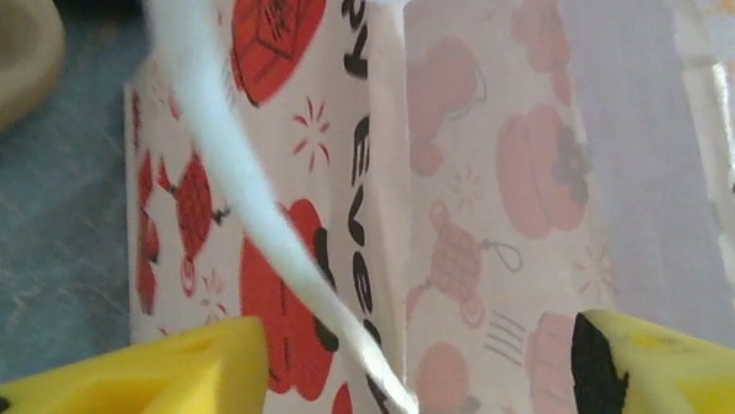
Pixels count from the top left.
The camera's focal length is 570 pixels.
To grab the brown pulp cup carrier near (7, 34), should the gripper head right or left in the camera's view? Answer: left
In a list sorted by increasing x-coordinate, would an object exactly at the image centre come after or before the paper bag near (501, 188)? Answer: before
